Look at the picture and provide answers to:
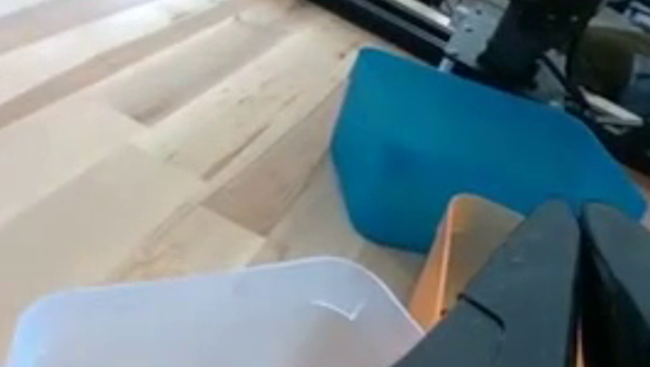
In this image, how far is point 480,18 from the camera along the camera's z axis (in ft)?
2.56

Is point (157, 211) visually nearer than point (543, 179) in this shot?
Yes

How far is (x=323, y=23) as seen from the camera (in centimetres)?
72.9

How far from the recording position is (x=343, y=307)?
0.987 ft

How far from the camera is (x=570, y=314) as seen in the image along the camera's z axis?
0.234 ft

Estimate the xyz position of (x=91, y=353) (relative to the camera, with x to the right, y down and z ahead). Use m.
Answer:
(-0.063, 0.047, 0.249)

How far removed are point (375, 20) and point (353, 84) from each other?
0.898 ft

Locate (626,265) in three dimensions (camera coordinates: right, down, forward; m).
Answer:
(0.031, 0.009, 0.079)

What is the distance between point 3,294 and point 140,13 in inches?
12.05

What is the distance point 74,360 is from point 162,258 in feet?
0.46

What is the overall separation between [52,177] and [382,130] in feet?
0.52

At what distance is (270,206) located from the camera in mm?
452

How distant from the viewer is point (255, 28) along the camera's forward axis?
653mm

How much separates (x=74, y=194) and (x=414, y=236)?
0.567 ft

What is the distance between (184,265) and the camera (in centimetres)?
38.6

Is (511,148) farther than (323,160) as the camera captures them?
Yes

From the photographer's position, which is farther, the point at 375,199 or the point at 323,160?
the point at 323,160

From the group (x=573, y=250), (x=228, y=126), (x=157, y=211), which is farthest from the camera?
(x=228, y=126)

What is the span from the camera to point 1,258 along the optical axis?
35.0 cm

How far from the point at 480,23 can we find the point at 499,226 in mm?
429

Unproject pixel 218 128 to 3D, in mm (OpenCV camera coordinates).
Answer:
(-61, -34, 500)

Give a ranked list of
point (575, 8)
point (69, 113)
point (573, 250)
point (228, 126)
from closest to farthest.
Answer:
point (573, 250) → point (69, 113) → point (228, 126) → point (575, 8)

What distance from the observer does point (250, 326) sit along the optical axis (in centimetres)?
28.8
